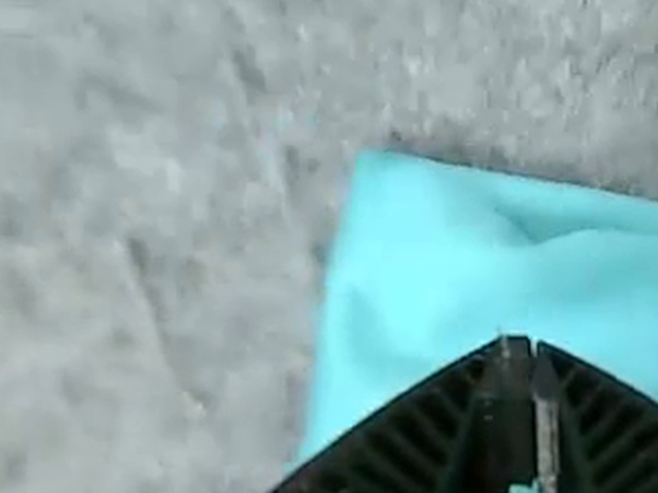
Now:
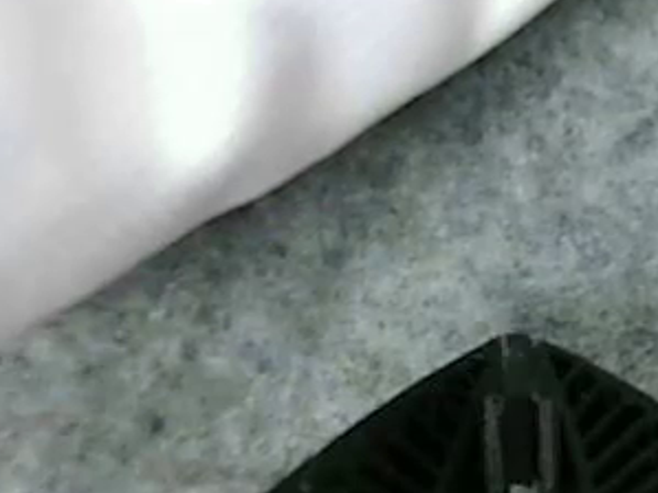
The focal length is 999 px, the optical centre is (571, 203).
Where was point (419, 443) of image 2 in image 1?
on the gripper
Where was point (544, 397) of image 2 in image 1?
on the gripper
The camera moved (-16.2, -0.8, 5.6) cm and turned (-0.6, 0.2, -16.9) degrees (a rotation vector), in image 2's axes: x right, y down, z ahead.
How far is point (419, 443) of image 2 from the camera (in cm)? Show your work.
Match in image 1: it moves with the camera, so can't triangulate
Depth ≈ 10.7 cm
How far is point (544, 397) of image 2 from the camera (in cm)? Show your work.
Match in image 1: it moves with the camera, so can't triangulate
Depth ≈ 11.1 cm
